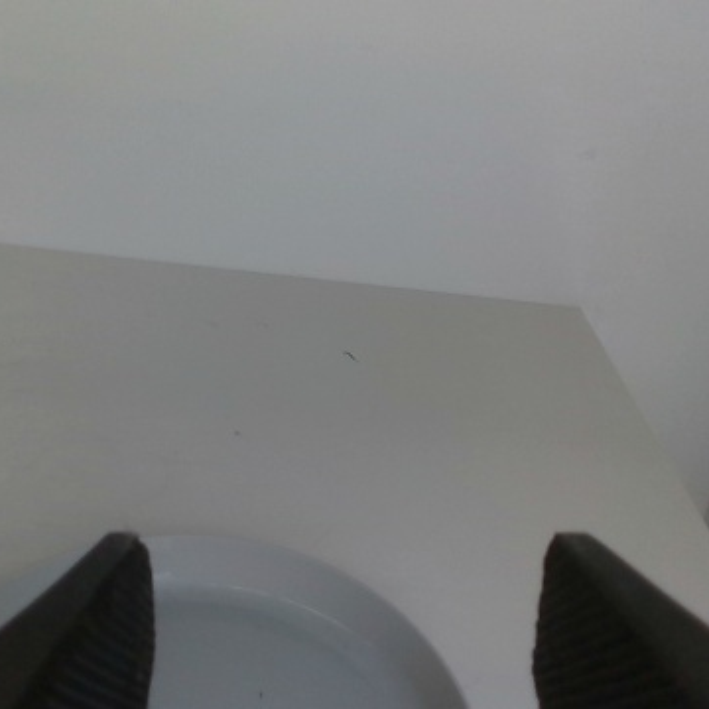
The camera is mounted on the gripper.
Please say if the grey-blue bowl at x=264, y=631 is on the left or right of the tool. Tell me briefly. The grey-blue bowl at x=264, y=631 lies to the gripper's left.
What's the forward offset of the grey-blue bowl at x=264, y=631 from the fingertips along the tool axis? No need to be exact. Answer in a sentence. Along the tool axis, the grey-blue bowl at x=264, y=631 sits beyond the tool tip by 7 inches.
